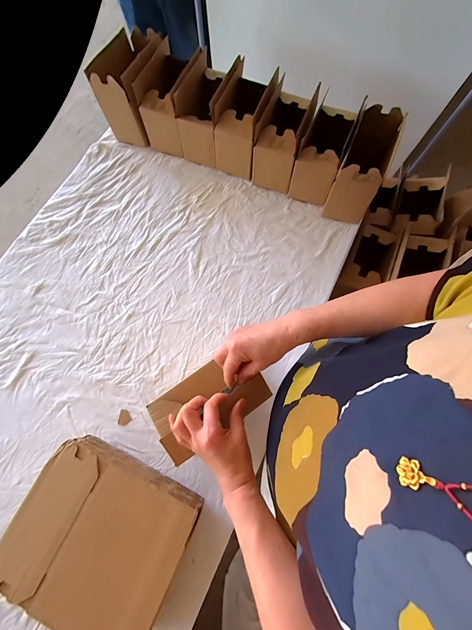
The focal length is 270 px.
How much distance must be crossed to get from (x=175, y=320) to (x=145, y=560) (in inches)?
18.08

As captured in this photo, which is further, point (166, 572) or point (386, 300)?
point (166, 572)

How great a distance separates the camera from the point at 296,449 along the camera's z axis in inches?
12.40

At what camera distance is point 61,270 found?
719 mm

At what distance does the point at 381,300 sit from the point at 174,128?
743mm

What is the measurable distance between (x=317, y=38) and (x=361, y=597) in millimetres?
1134

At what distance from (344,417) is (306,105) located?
0.773 meters

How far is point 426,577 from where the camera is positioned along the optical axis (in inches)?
5.59

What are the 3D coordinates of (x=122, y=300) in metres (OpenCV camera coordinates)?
(-0.292, -0.038, 0.691)

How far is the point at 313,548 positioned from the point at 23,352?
0.735 metres

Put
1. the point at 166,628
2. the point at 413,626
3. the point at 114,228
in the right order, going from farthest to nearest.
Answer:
the point at 114,228 → the point at 166,628 → the point at 413,626

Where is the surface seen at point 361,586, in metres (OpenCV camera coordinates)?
(0.078, 0.169, 0.167)

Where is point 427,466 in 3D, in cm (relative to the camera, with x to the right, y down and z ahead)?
(11.9, 9.4, 16.7)

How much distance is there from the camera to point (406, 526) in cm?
16.2

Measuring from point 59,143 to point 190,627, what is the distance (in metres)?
2.686

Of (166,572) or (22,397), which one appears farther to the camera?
(22,397)

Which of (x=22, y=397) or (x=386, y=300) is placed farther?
(x=22, y=397)

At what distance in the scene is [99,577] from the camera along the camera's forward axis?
0.437m

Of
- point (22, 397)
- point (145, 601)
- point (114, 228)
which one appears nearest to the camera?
point (145, 601)

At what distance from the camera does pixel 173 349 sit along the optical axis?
65.6 centimetres

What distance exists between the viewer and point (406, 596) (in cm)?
14.6

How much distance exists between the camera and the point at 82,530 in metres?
0.459

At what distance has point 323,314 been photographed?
1.206ft
